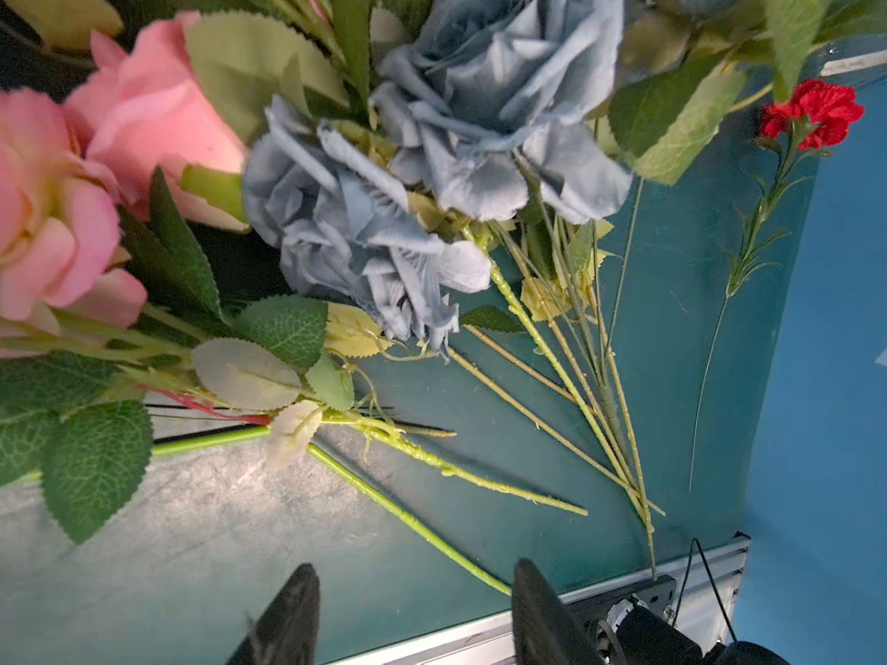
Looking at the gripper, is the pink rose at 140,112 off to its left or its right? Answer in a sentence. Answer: Relative to my fingers, the pink rose at 140,112 is on my left.
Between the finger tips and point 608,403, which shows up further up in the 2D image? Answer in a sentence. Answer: In the 2D image, point 608,403 appears further up.
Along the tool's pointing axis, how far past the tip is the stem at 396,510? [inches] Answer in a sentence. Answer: The remaining forward travel before the fingers are even with the stem at 396,510 is 3.7in.
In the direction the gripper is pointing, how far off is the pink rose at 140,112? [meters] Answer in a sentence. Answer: Projected onto the approach axis, the distance from the fingertips to the pink rose at 140,112 comes to 0.057m.
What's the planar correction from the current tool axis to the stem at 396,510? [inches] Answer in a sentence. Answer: To line the gripper up with the stem at 396,510 in its own frame, it should move 0.4in left and 3.5in down.
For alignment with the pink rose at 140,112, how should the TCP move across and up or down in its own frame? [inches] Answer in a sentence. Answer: In the gripper's frame, pointing the fingers straight at the pink rose at 140,112 calls for a shift of 2.9in left and 3.7in up.
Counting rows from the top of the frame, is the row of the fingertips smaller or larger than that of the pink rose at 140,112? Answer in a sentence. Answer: The row number is larger for the fingertips.
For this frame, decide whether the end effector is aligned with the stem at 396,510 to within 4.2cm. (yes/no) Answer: no
